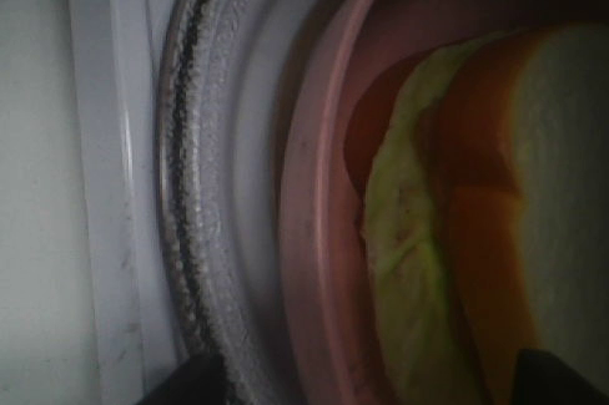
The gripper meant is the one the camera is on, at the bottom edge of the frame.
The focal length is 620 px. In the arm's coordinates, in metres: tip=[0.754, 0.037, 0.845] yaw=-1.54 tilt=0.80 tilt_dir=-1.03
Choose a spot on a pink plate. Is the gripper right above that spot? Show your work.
Pink plate: at (313, 273)
Where the gripper would land: (329, 387)
Error right in the image ≈ -0.002 m
Error up in the image ≈ 0.023 m
Image right, in the arm's axes = (cos(yaw), sin(yaw)) = (cos(-1.54), sin(-1.54)) = (0.031, -1.000)
Image up, in the arm's axes = (-sin(yaw), cos(yaw)) = (1.000, 0.031)
Move = error right * image right + error up * image up = -0.002 * (0.031, -1.000) + 0.023 * (1.000, 0.031) = (0.023, 0.003) m
Goal = tip + move = (0.754, 0.037) + (0.023, 0.003) = (0.777, 0.040) m
Distance to move = sqrt(0.023^2 + 0.003^2) = 0.023 m
Lined up (within 0.02 m)? 0.023 >= 0.02, so no
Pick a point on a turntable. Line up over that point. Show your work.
Turntable: at (209, 209)
Where the gripper would land: (329, 387)
Error right in the image ≈ -0.008 m
Error up in the image ≈ 0.037 m
Image right, in the arm's axes = (cos(yaw), sin(yaw)) = (cos(-1.54), sin(-1.54)) = (0.031, -1.000)
Image up, in the arm's axes = (-sin(yaw), cos(yaw)) = (1.000, 0.031)
Move = error right * image right + error up * image up = -0.008 * (0.031, -1.000) + 0.037 * (1.000, 0.031) = (0.037, 0.009) m
Goal = tip + move = (0.754, 0.037) + (0.037, 0.009) = (0.791, 0.046) m
Distance to move = sqrt(0.037^2 + 0.009^2) = 0.038 m
Lined up before the move (within 0.02 m)? 0.038 >= 0.02, so no
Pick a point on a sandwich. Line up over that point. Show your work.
Sandwich: at (569, 209)
Where the gripper would land: (329, 387)
Error right in the image ≈ 0.068 m
Error up in the image ≈ 0.038 m
Image right, in the arm's axes = (cos(yaw), sin(yaw)) = (cos(-1.54), sin(-1.54)) = (0.031, -1.000)
Image up, in the arm's axes = (-sin(yaw), cos(yaw)) = (1.000, 0.031)
Move = error right * image right + error up * image up = 0.068 * (0.031, -1.000) + 0.038 * (1.000, 0.031) = (0.040, -0.067) m
Goal = tip + move = (0.754, 0.037) + (0.040, -0.067) = (0.794, -0.030) m
Distance to move = sqrt(0.040^2 + (-0.067)^2) = 0.078 m
Lined up before the move (within 0.02 m)? 0.078 >= 0.02, so no
